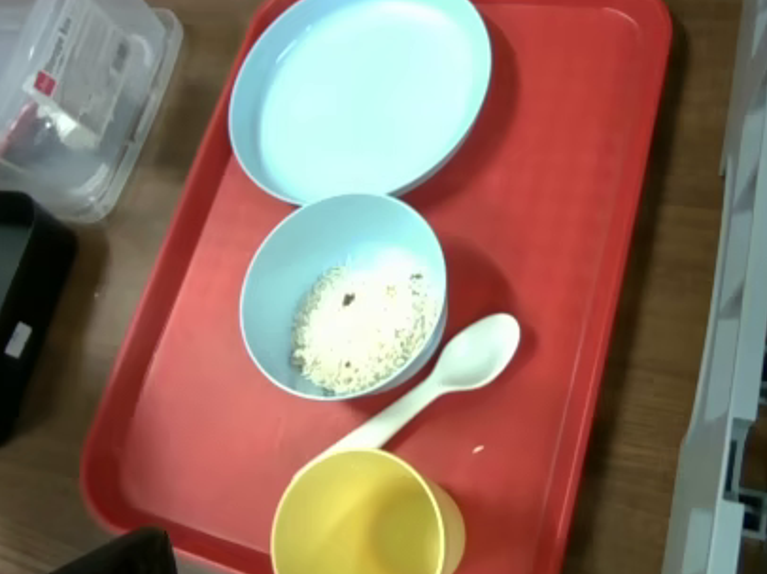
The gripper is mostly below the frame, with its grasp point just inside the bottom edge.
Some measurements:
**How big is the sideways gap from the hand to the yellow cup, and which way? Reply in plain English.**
The left-right offset of the yellow cup with respect to the end effector is 0.052 m left.

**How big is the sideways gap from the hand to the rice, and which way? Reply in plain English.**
The left-right offset of the rice with respect to the end effector is 0.058 m left.

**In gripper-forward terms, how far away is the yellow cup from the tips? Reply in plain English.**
The yellow cup lies ahead of the gripper tips, along the gripper axis, by 0.179 m.

